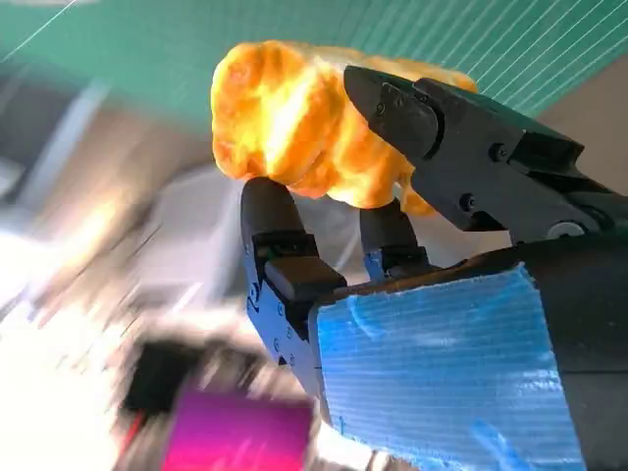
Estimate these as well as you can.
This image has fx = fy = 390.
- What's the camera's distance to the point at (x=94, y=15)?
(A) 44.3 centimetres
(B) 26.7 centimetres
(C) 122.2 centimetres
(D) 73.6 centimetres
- B
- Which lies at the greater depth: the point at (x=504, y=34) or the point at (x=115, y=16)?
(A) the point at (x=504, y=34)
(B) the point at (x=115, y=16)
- B
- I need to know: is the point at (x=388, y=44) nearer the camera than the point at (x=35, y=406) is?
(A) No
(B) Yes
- B
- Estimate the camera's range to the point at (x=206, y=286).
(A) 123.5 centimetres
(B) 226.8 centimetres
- A
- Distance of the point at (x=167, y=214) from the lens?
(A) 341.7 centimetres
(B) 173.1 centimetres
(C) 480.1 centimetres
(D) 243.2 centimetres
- B
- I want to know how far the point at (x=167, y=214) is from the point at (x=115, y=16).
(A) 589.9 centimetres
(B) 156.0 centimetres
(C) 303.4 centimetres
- B
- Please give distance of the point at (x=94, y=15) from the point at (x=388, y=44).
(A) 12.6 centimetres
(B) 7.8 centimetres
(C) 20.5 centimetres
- C
